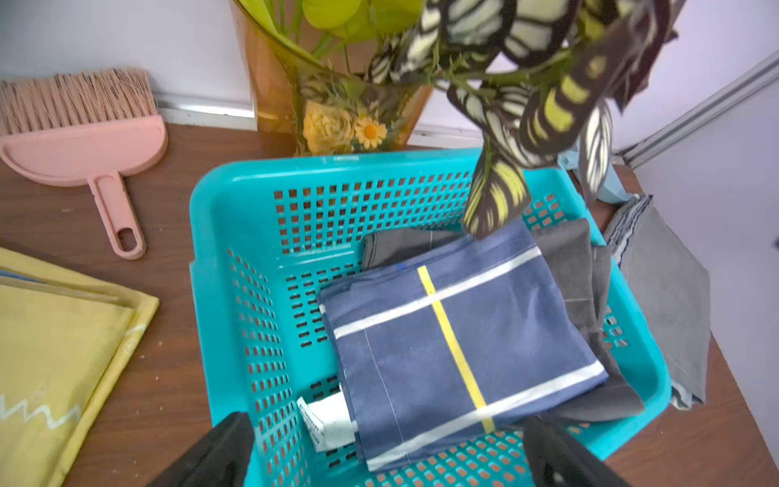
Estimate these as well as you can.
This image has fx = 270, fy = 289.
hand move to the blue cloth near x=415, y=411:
right by 0.023 m, down by 0.135 m, forward by 0.090 m
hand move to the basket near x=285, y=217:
left by 0.087 m, up by 0.009 m, forward by 0.154 m
